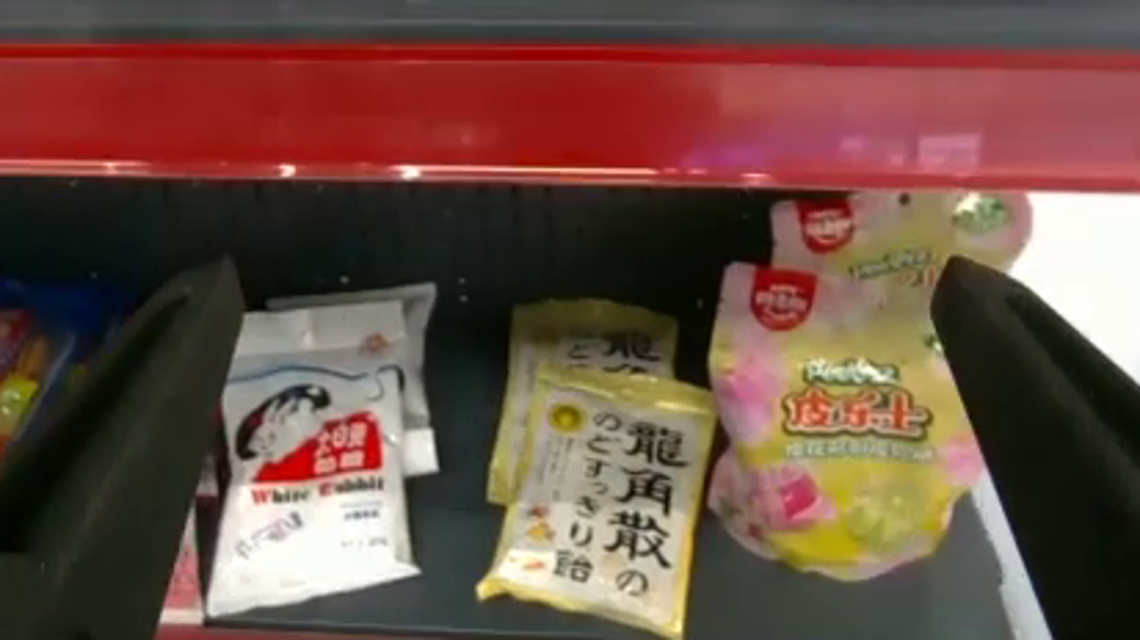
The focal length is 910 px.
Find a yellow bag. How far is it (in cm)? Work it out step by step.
Position in the image: (592, 558)
Edges: (519, 476), (697, 515)
Apparent size = sqrt((697 - 519)^2 + (515 - 476)^2) = 182 px
Physical size ≈ 12.2 cm
Depth = focal length * physical size / apparent size = 910 * 12.2 / 182 = 61.0 cm
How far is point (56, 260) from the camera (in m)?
0.766
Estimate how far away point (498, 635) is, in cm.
57.5
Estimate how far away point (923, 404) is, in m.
0.506
